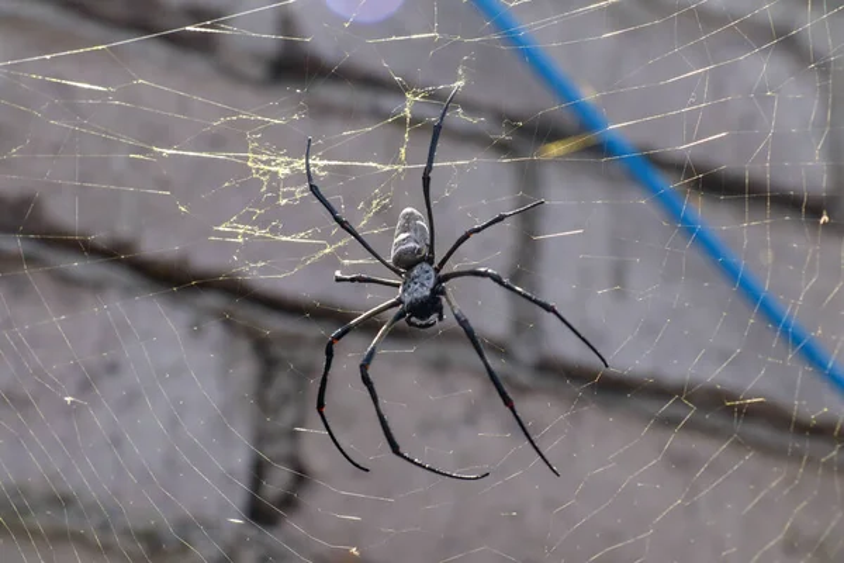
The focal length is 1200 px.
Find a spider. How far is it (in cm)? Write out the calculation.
Pixel: (421, 300)
Edge pixels: (443, 475), (452, 92)
Span in pixels = √((452 - 443)² + (475 - 92)²) = 383 px
True span ≈ 8.6 cm
Distance = focal length × true span / span in pixels = 1200 × 8.6 / 383 = 26.9 cm
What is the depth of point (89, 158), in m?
0.288
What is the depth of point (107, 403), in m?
0.291
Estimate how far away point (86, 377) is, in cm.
28.9
